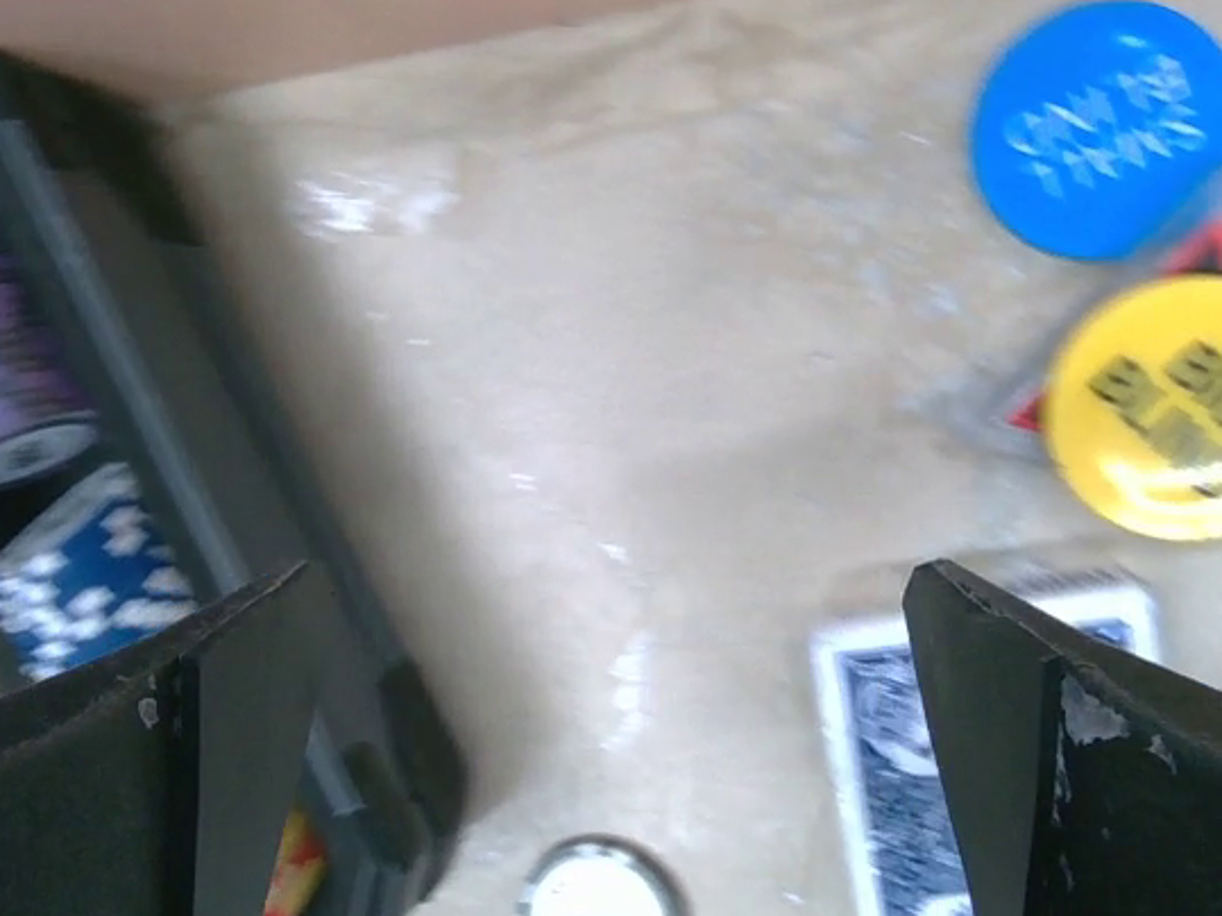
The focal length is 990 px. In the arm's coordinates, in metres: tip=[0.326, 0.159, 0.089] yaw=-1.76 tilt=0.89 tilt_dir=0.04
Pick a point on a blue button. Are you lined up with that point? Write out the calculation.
Blue button: pixel (1107, 130)
Where the gripper would land, going straight down: (712, 536)
Offset right in the image: about 0.081 m
Offset up in the image: about 0.083 m
Image right, in the arm's axes = (cos(yaw), sin(yaw)) = (cos(-1.76), sin(-1.76)) = (-0.188, -0.982)
Image up, in the arm's axes = (-sin(yaw), cos(yaw)) = (0.982, -0.188)
Move = offset right * image right + offset up * image up = 0.081 * (-0.188, -0.982) + 0.083 * (0.982, -0.188) = (0.066, -0.095) m
Goal = tip + move = (0.326, 0.159) + (0.066, -0.095) = (0.392, 0.064) m
Distance to move = sqrt(0.066^2 + (-0.095)^2) = 0.116 m
Lined up (within 0.02 m)? 0.116 >= 0.02, so no
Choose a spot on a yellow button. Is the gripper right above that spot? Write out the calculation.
Yellow button: pixel (1193, 406)
Where the gripper would land, going straight down: (712, 536)
Offset right in the image: about 0.094 m
Offset up in the image: about 0.028 m
Image right, in the arm's axes = (cos(yaw), sin(yaw)) = (cos(-1.76), sin(-1.76)) = (-0.188, -0.982)
Image up, in the arm's axes = (-sin(yaw), cos(yaw)) = (0.982, -0.188)
Move = offset right * image right + offset up * image up = 0.094 * (-0.188, -0.982) + 0.028 * (0.982, -0.188) = (0.010, -0.098) m
Goal = tip + move = (0.326, 0.159) + (0.010, -0.098) = (0.336, 0.061) m
Distance to move = sqrt(0.010^2 + (-0.098)^2) = 0.099 m
Lined up (within 0.02 m)? 0.099 >= 0.02, so no
